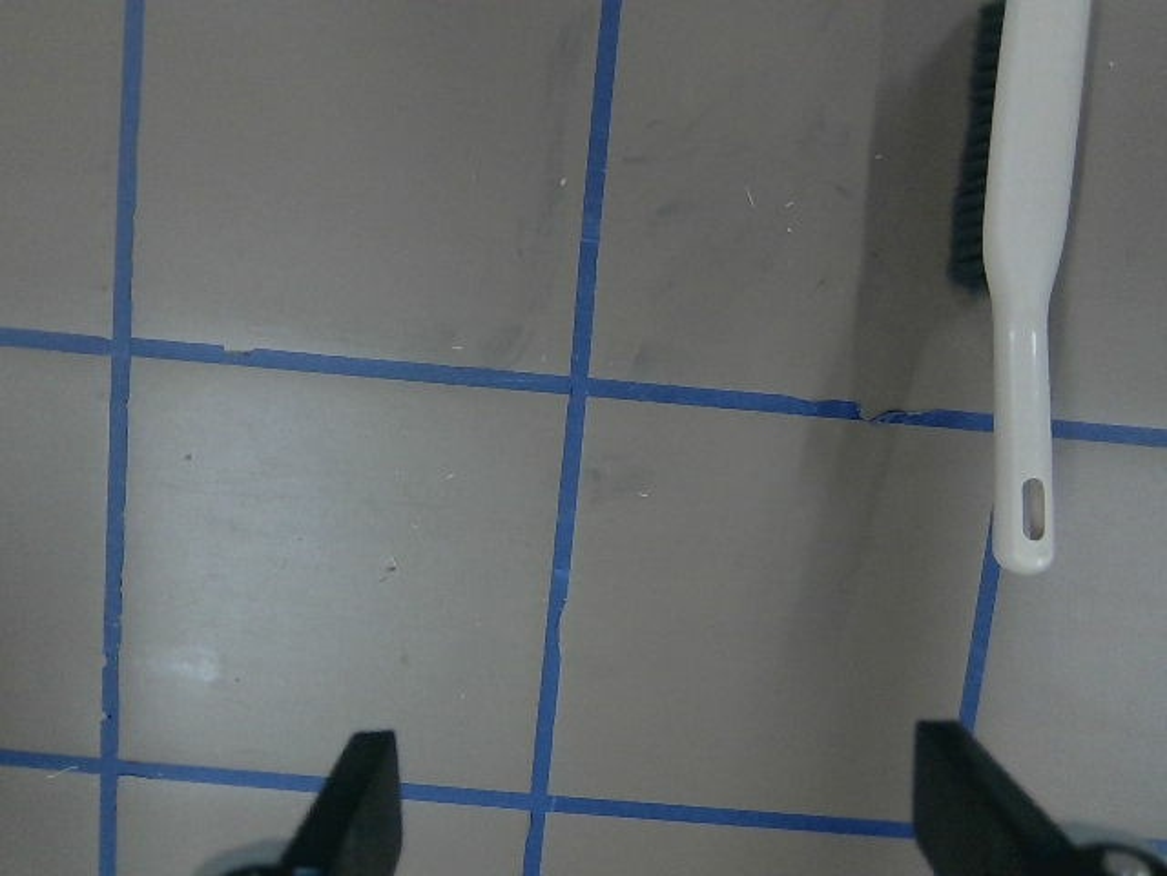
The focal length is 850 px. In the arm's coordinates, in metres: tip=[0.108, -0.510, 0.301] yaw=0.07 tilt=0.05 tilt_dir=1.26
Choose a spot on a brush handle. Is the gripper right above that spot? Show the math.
Brush handle: pixel (1043, 35)
Spot straight below the gripper: (603, 516)
Gap right in the image ≈ 0.204 m
Gap up in the image ≈ 0.225 m
Image right, in the arm's axes = (cos(yaw), sin(yaw)) = (cos(0.07), sin(0.07)) = (0.998, 0.070)
Image up, in the arm's axes = (-sin(yaw), cos(yaw)) = (-0.070, 0.998)
Move = gap right × image right + gap up × image up = 0.204 × (0.998, 0.070) + 0.225 × (-0.070, 0.998) = (0.188, 0.239) m
Goal = tip + move = (0.108, -0.510) + (0.188, 0.239) = (0.296, -0.271) m
Length of the move = √(0.188² + 0.239²) = 0.304 m
Lined up (within 0.02 m)? 0.304 ≥ 0.02, so no
